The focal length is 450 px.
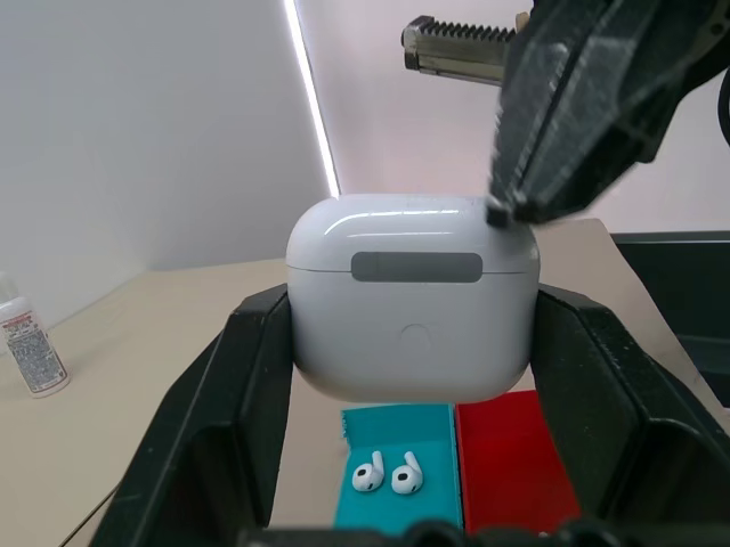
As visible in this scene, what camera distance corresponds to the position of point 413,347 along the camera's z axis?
0.087 m

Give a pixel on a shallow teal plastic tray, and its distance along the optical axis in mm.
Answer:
[400,450], 281 mm

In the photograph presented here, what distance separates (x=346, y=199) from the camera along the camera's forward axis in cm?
8.8

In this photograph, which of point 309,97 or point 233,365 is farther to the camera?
point 309,97

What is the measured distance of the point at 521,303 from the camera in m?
0.086

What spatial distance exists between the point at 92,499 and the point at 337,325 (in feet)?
1.010

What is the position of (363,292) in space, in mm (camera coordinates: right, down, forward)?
(0, 3, 86)

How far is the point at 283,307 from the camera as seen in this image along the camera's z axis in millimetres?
88

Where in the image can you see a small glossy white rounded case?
(412, 295)

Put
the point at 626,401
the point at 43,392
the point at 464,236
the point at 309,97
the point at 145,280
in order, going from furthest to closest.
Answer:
the point at 309,97 → the point at 145,280 → the point at 43,392 → the point at 464,236 → the point at 626,401

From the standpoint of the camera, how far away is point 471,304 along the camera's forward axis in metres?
0.085

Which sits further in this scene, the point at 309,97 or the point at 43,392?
the point at 309,97

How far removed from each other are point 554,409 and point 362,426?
220 millimetres

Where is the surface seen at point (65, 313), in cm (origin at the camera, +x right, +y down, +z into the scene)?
(-45.6, 5.7, 68.1)

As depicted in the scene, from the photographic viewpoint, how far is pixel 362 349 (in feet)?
0.289

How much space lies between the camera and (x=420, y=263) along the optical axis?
0.276ft

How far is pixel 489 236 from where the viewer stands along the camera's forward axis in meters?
0.081

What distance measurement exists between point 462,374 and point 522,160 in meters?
0.043
